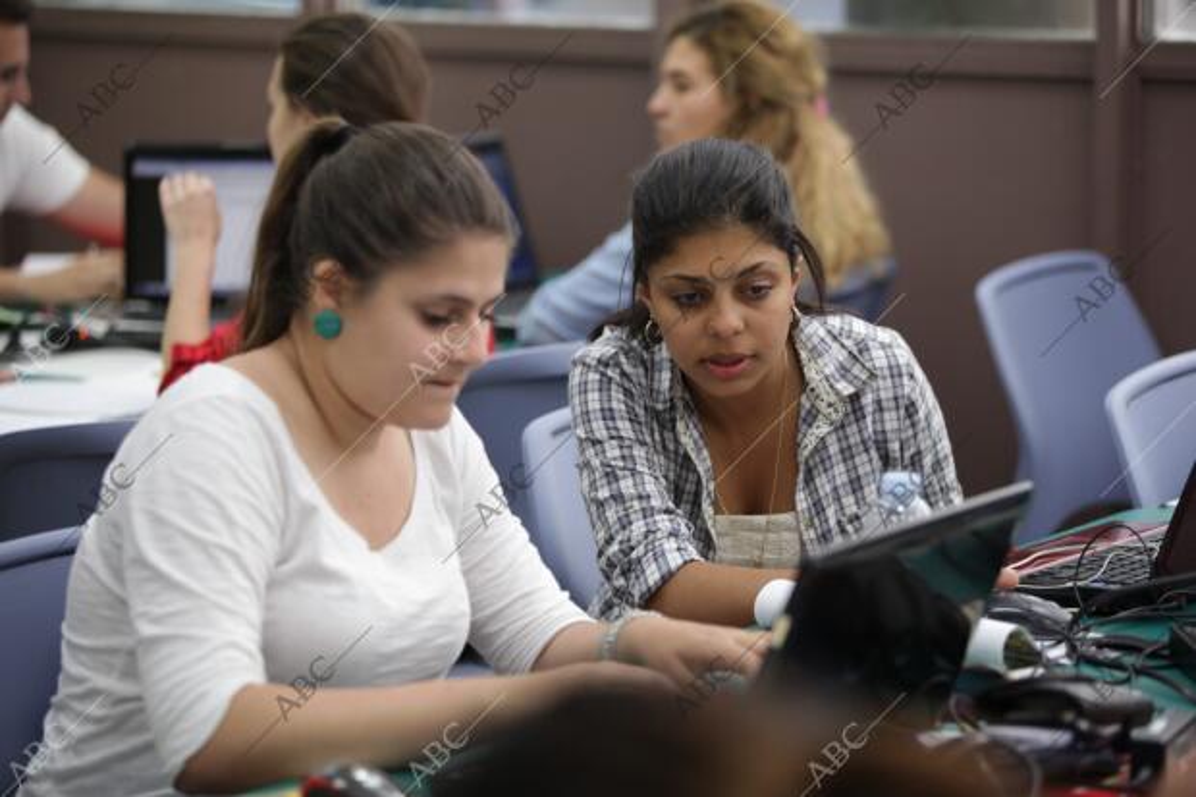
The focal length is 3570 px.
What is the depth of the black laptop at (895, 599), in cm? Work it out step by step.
Opposite edges: (1006, 485), (915, 716)
Real size ≈ 19.1 cm
Size in the image = sqrt((1006 - 915)^2 + (716 - 485)^2) = 248 px
Distance = focal length * real size / size in the image = 3570 * 19.1 / 248 = 274.9 cm
